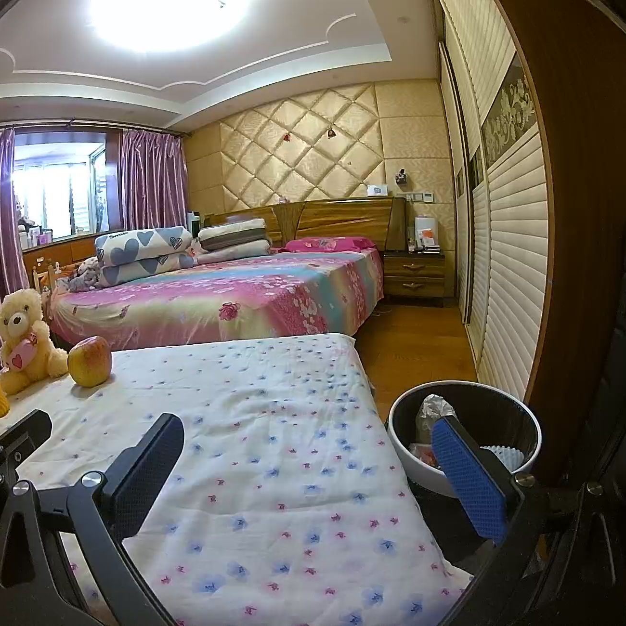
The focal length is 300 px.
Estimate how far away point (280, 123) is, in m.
2.419
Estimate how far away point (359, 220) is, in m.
2.412
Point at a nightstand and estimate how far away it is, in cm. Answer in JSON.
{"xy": [413, 275], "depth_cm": 222.7}
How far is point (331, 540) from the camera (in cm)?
16.6
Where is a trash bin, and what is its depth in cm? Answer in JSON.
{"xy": [490, 413], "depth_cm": 35.0}
